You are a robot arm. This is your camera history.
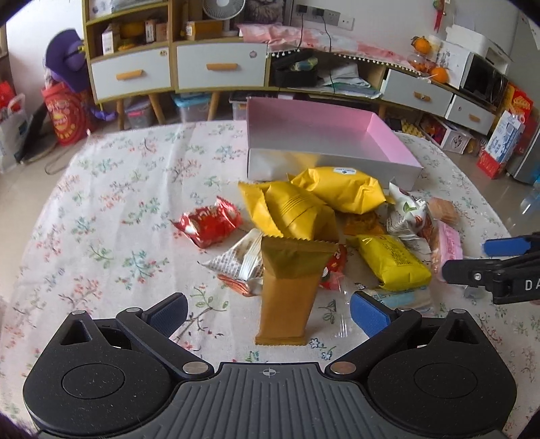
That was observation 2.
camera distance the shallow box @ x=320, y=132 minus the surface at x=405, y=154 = 7.7 cm
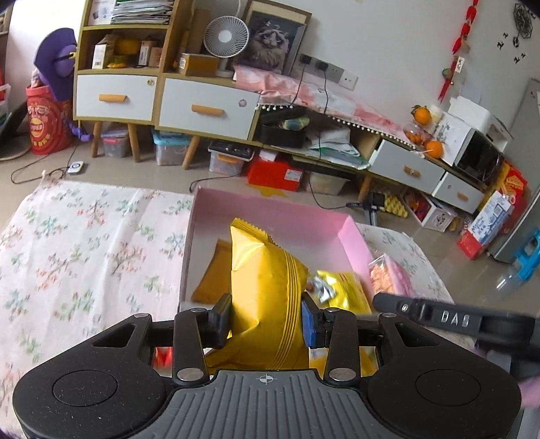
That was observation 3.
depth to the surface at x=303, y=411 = 4.5 cm
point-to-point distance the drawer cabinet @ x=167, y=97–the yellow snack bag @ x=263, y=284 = 96.3 cm
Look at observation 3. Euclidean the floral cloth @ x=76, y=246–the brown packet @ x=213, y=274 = 19.0 cm
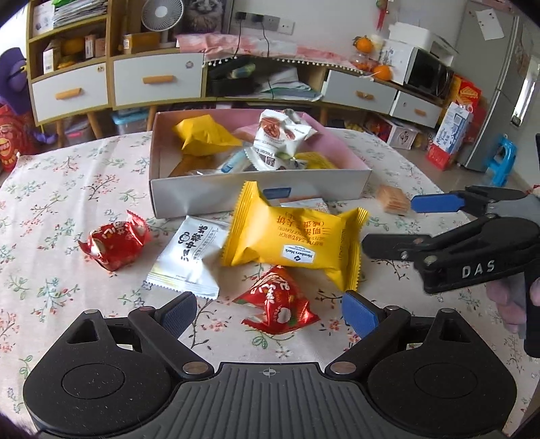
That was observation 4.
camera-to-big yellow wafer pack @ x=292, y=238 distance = 18.7 cm
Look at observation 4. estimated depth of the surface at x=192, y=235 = 21.2 cm
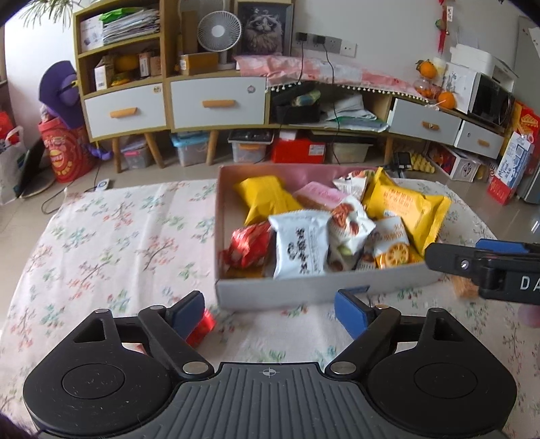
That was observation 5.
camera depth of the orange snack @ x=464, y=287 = 23.0 cm
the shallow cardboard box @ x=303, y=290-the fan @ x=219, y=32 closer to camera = the shallow cardboard box
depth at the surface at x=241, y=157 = 108.0 cm
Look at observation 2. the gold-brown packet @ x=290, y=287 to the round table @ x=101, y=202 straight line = 27.8 cm
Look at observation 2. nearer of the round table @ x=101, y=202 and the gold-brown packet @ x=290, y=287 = the gold-brown packet
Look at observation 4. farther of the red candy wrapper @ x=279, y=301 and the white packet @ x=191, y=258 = the white packet
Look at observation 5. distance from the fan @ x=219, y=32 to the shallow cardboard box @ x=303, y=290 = 103.2 cm
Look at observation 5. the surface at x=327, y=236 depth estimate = 23.7 cm
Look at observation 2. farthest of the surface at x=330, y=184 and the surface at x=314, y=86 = the surface at x=314, y=86
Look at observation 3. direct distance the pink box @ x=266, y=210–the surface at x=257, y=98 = 67.9 cm
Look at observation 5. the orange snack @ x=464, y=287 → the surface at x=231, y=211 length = 31.3 cm
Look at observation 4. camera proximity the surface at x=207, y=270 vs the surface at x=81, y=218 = the surface at x=207, y=270
